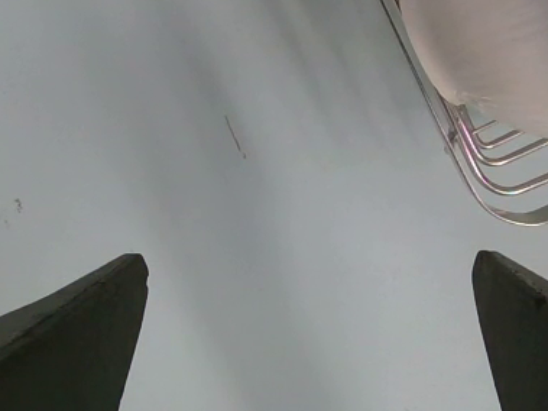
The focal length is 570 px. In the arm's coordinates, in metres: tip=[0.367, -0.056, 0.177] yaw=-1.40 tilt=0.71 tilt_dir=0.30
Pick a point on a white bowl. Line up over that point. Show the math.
White bowl: pixel (519, 7)
Where the gripper would land: (343, 182)
Gap right in the picture ≈ 0.057 m
Gap up in the picture ≈ 0.068 m
Picture right, in the arm's axes = (cos(yaw), sin(yaw)) = (cos(-1.40), sin(-1.40)) = (0.170, -0.985)
Picture up, in the arm's axes = (-sin(yaw), cos(yaw)) = (0.985, 0.170)
Move = gap right × picture right + gap up × picture up = 0.057 × (0.170, -0.985) + 0.068 × (0.985, 0.170) = (0.077, -0.045) m
Goal = tip + move = (0.367, -0.056) + (0.077, -0.045) = (0.444, -0.101) m
Distance to move = √(0.077² + (-0.045)²) = 0.089 m
Lined up before moving (within 0.02 m)? 0.089 ≥ 0.02, so no
